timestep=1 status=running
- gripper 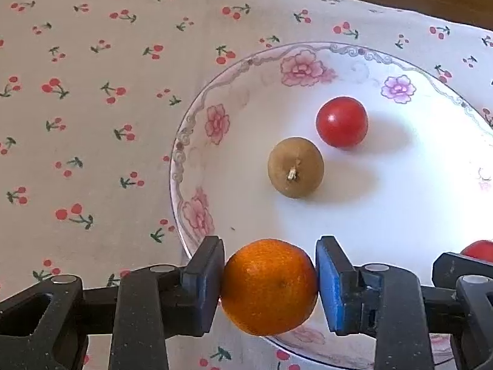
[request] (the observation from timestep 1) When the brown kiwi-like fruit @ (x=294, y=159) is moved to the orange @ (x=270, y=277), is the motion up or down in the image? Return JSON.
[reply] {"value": "down"}
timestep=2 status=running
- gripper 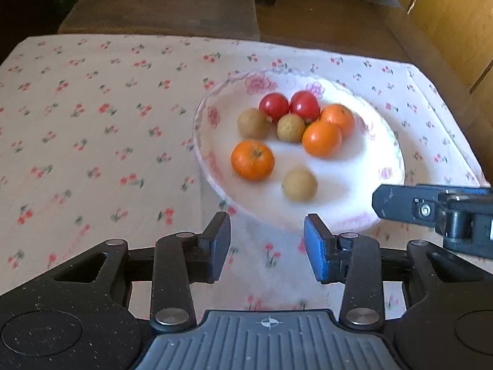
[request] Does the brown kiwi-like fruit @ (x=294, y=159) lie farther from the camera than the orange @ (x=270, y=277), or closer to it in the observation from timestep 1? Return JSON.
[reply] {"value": "farther"}
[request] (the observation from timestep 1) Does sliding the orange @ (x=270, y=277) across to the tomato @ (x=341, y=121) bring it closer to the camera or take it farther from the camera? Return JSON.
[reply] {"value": "farther"}
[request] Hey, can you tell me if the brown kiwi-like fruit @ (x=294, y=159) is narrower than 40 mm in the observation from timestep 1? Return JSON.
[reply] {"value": true}
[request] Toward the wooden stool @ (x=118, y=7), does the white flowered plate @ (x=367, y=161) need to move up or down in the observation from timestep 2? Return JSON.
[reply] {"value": "up"}
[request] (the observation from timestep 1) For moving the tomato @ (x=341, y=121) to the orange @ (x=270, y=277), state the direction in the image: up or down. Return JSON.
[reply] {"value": "down"}
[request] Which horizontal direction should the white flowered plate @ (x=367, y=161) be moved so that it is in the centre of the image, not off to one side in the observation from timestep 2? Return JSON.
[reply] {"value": "left"}
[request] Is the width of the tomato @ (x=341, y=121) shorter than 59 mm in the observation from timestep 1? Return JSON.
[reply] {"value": true}
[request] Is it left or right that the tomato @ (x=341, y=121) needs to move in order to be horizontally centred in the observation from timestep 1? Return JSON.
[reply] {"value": "left"}
